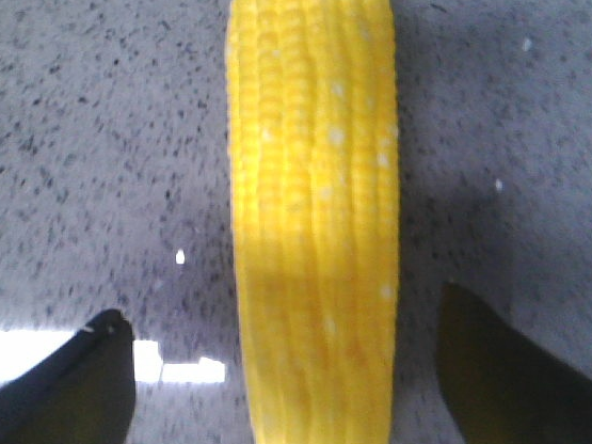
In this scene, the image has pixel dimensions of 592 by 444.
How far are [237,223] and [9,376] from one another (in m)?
0.098

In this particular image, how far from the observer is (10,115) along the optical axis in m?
0.178

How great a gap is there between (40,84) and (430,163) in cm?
14.0

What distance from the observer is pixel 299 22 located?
13.9 centimetres

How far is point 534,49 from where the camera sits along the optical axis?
193mm

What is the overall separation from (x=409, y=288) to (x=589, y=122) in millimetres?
89

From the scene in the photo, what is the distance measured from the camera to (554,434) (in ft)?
0.247

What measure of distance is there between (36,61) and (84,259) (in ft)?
0.233

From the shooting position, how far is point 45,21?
0.589ft

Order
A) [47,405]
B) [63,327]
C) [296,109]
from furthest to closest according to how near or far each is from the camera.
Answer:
[63,327]
[296,109]
[47,405]

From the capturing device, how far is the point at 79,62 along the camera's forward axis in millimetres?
180

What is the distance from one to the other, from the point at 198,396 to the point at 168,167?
0.080 metres

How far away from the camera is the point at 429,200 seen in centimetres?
18.9

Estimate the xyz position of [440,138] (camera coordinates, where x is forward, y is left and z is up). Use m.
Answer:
(0.190, -0.052, 0.030)

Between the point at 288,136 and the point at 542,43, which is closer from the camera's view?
the point at 288,136

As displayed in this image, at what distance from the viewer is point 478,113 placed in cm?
19.1

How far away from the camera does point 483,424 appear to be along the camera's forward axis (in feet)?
0.325

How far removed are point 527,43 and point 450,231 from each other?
74 millimetres

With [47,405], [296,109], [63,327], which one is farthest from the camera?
[63,327]

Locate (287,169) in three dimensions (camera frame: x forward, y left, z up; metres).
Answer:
(0.140, 0.002, 0.014)

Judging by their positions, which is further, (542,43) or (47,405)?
(542,43)

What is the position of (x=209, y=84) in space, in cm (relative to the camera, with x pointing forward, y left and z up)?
(18.3, 3.1, 4.9)
